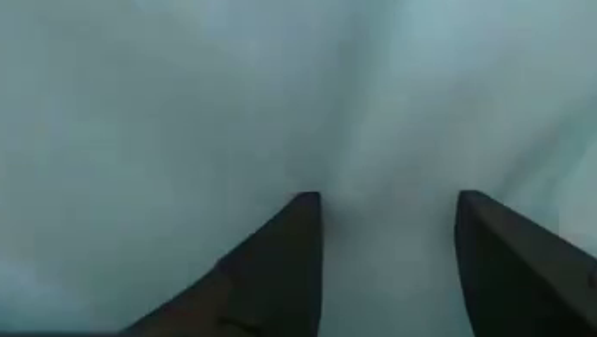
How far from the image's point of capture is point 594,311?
6.1 centimetres

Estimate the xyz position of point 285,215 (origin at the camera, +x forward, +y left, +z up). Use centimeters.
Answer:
(9.2, 0.2, -0.7)

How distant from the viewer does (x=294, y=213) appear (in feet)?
0.304

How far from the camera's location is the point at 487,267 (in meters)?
0.089

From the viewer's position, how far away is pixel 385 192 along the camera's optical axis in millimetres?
118

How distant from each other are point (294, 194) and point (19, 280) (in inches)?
2.31

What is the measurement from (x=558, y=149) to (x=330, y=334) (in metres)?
0.063

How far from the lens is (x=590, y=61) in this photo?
116mm

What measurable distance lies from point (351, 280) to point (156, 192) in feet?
0.146

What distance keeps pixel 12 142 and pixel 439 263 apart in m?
0.091

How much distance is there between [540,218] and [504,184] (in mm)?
11

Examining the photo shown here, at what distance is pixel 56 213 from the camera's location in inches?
4.68

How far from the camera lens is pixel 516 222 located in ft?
0.287

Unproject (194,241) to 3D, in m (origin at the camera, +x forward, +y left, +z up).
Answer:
(0.119, 0.021, -0.015)

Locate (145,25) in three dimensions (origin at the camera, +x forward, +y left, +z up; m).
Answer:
(0.116, 0.031, 0.029)

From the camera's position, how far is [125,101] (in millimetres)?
117

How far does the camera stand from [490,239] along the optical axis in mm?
86
